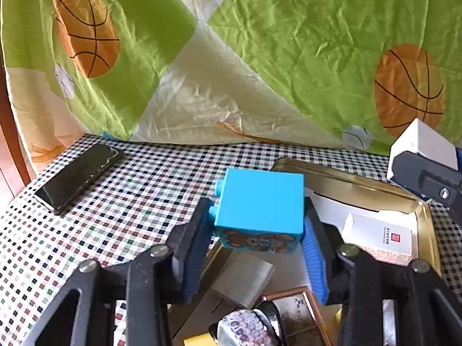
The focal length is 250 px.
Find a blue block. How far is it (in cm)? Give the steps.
Position in the image: (259, 209)
Opposite edges: (211, 207), (304, 214)
Span in pixels = sqrt((304 - 211)^2 + (214 - 207)^2) = 93 px
Real span: about 4.2 cm
Depth = focal length * real span / span in pixels = 250 * 4.2 / 93 = 11.3 cm
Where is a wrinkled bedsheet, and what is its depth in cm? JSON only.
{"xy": [261, 29], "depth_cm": 29.0}
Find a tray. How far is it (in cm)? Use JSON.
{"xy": [358, 185], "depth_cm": 27.6}
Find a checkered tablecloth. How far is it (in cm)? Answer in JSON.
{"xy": [61, 249], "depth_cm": 19.0}
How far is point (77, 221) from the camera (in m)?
0.23
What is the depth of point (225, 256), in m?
0.20
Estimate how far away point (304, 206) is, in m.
0.11
